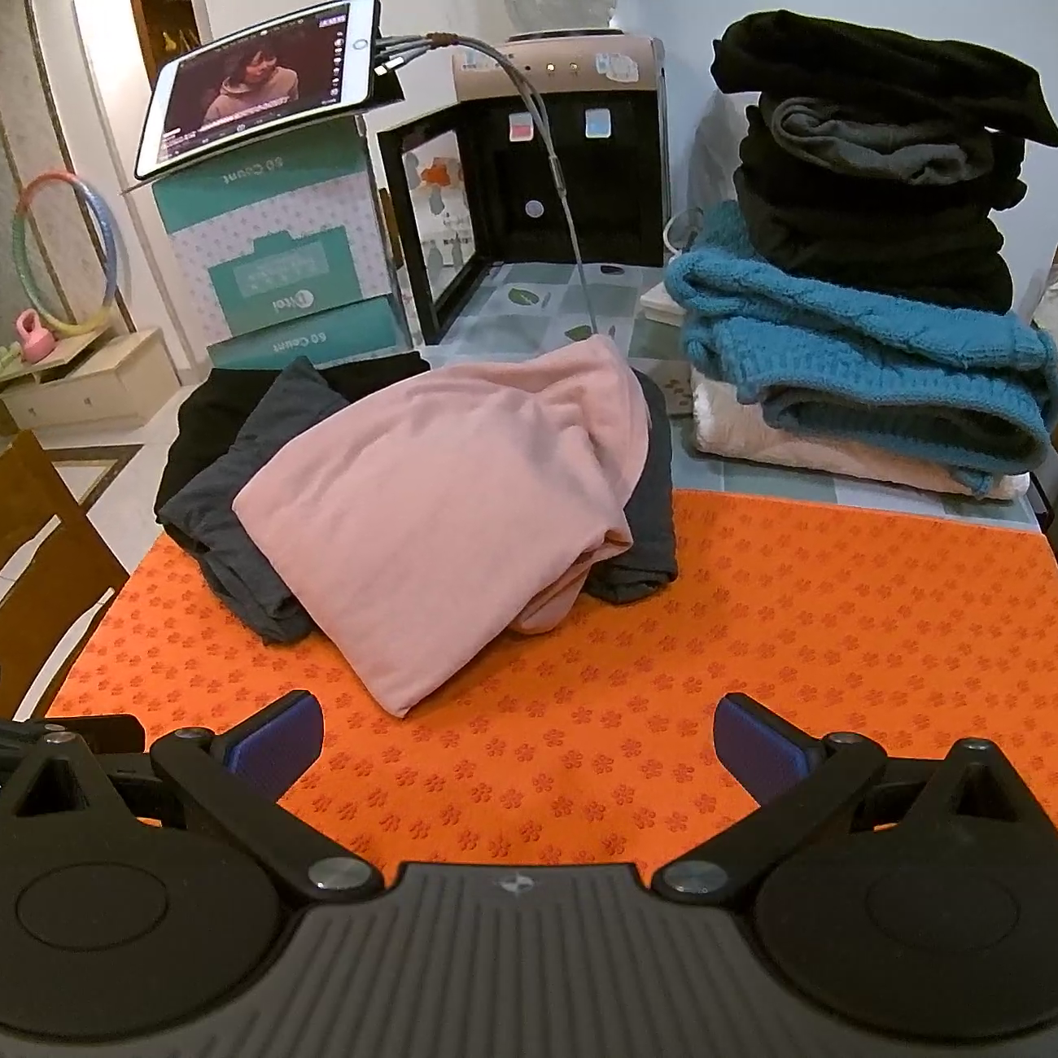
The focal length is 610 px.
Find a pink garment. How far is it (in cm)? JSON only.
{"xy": [445, 512], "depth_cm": 33.8}
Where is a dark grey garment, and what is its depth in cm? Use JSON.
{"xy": [636, 574], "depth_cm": 37.3}
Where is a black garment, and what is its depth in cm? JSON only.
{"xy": [951, 266], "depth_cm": 32.8}
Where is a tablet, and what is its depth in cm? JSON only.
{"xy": [282, 72], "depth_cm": 31.5}
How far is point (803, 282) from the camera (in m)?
0.365
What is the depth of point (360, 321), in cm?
44.0
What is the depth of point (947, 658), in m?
0.322
